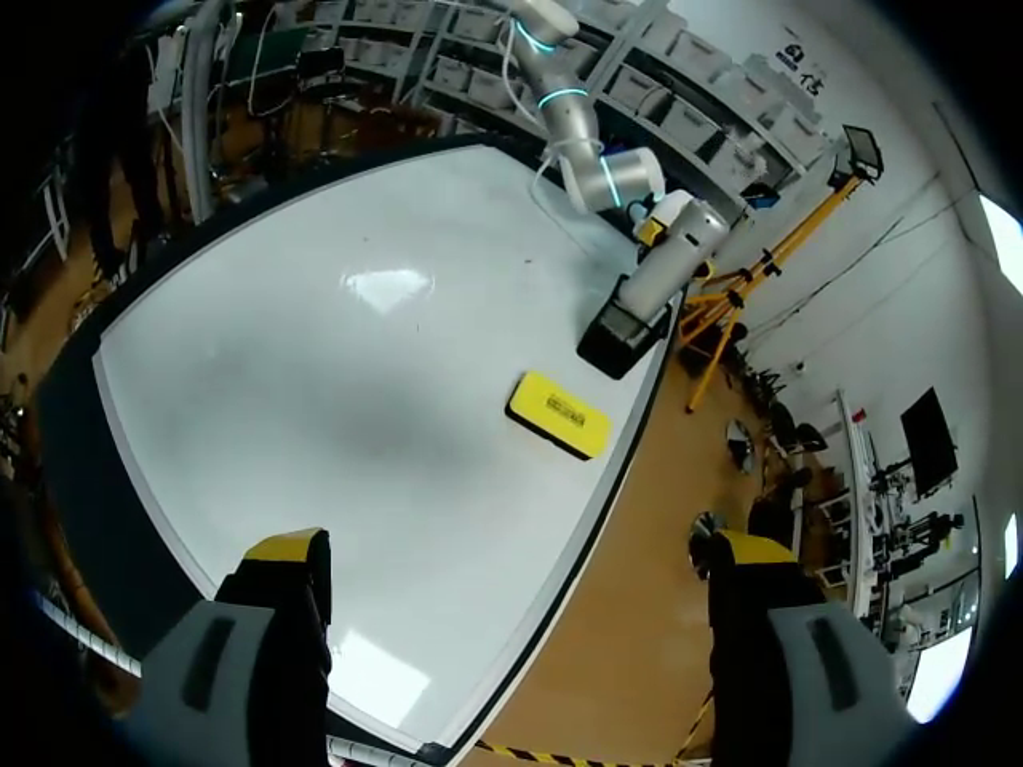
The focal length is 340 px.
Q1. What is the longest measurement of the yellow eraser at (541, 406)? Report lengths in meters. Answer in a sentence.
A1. Along its longest axis, the yellow eraser at (541, 406) measures 0.110 metres.

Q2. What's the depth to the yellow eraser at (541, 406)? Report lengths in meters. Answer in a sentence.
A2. The range from the camera to the yellow eraser at (541, 406) is 0.334 metres.

